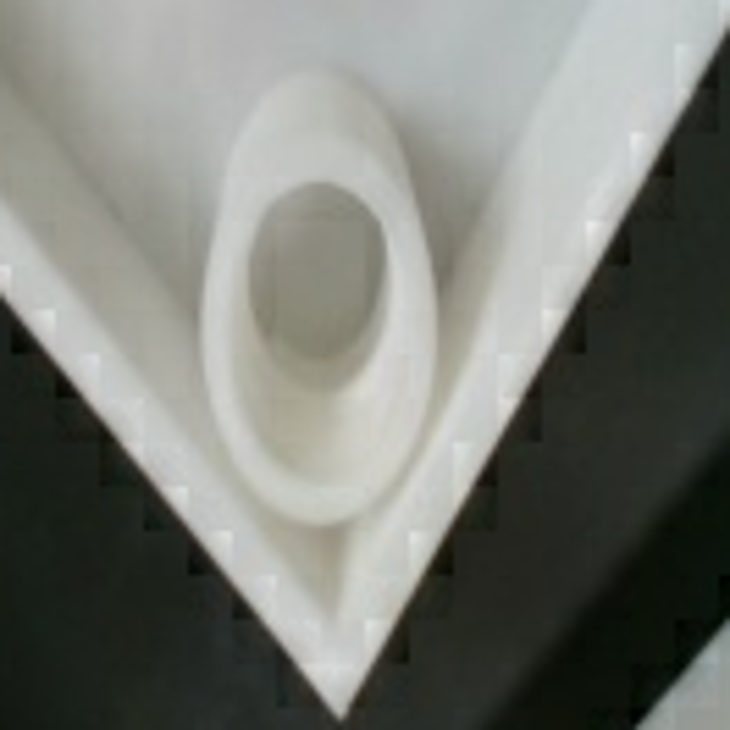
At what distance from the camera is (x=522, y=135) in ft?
0.455

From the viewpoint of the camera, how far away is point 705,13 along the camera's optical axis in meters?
0.113

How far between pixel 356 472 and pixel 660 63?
4.9 cm

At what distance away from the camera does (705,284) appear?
0.484 ft

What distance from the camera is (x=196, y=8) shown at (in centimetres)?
13.3

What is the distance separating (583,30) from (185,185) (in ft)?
0.203

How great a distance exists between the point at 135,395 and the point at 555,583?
0.256 ft

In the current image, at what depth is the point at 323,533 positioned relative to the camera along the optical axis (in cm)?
13.4

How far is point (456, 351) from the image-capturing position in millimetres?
129

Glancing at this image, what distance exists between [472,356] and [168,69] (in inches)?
2.09

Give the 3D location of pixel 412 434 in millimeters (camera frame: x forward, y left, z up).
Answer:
(122, -7, -5)

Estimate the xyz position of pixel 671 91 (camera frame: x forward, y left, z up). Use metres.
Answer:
(0.114, -0.038, 0.019)

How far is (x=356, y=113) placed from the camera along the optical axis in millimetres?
125

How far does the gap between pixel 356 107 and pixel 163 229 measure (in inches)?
1.35

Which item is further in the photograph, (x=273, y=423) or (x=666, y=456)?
(x=666, y=456)

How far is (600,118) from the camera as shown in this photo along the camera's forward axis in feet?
0.397

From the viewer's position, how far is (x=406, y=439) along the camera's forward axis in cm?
12.2

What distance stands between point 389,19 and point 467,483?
42 mm

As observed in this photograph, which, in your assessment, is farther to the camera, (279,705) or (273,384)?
(279,705)

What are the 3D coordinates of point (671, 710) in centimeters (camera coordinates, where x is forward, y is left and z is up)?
(15.8, -5.4, -3.4)

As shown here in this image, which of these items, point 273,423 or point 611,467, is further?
point 611,467
